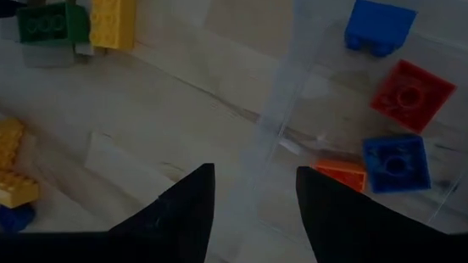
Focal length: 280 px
Scanning the picture right to left like Arabic text, which would you reach first, the green brick at pixel 52,24 or the small orange block at pixel 348,172?
Answer: the small orange block
After mirroring the image left-to-right, which would appear higher, the green brick at pixel 52,24 or the small orange block at pixel 348,172?
Answer: the green brick
Claim one: the small orange block at pixel 348,172 sits left of the green brick at pixel 52,24. Claim two: the small orange block at pixel 348,172 sits right of the green brick at pixel 52,24. Which claim is false, the second claim or the first claim?
Answer: the first claim
